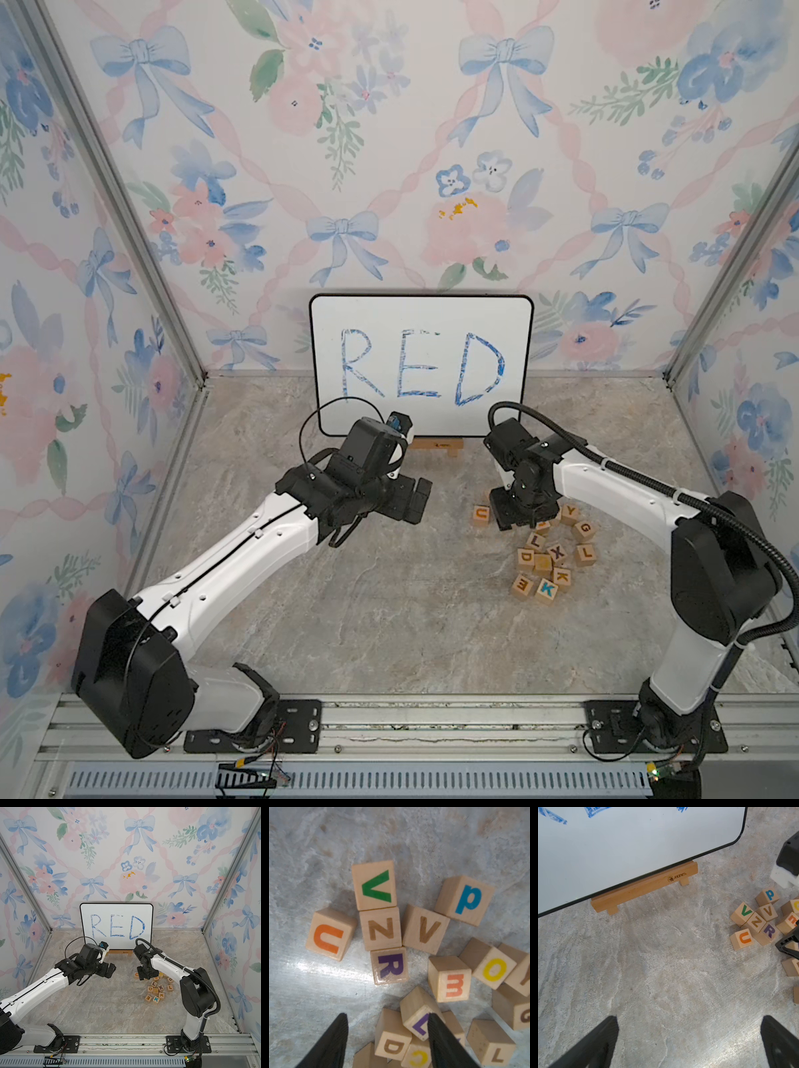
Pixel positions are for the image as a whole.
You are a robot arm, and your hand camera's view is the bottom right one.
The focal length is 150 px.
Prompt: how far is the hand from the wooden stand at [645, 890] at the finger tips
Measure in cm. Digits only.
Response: 22.4

